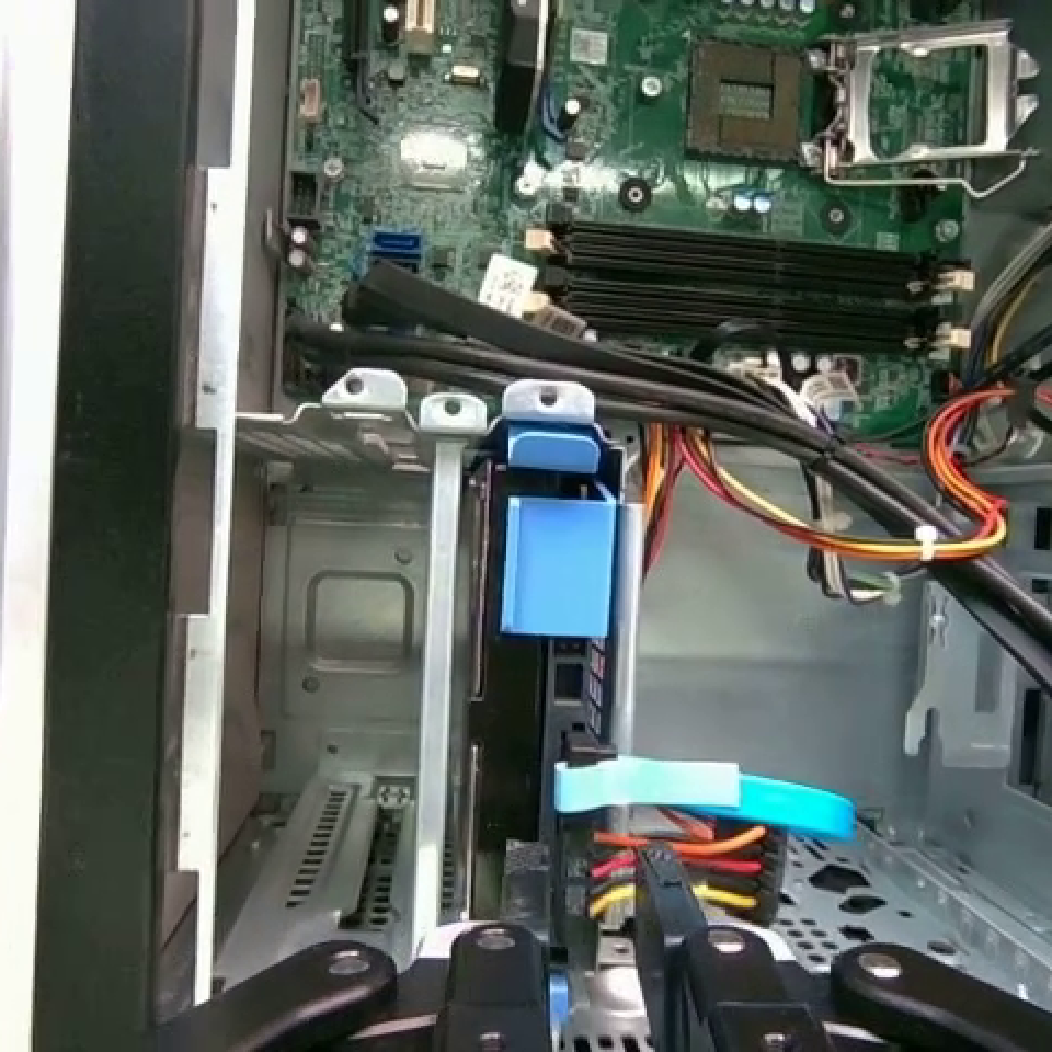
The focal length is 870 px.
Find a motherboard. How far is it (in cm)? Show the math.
Pixel: (612, 143)
Opposite edges: (286, 182), (960, 219)
Size in the image = sqrt((960 - 286)^2 + (219 - 182)^2) = 675 px
True size: about 24.4 cm
Depth = focal length * true size / size in the image = 870 * 24.4 / 675 = 31.4 cm
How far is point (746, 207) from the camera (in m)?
0.31
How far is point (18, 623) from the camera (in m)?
0.30
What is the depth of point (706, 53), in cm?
30.8
